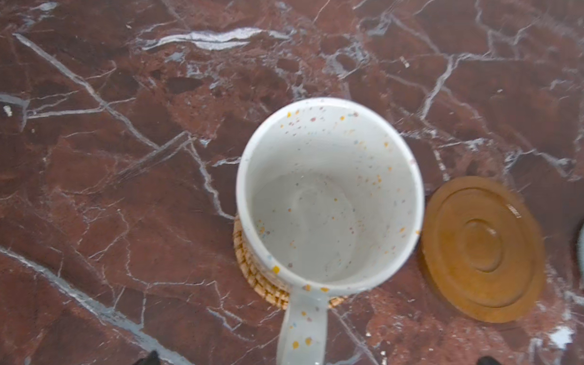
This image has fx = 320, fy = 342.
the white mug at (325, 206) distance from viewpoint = 9.3 inches
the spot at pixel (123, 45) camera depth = 10.9 inches
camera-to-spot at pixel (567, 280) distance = 10.0 inches
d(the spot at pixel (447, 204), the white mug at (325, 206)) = 4.1 inches
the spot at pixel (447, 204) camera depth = 10.0 inches
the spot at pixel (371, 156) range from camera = 7.1 inches
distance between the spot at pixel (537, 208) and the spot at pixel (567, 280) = 2.4 inches
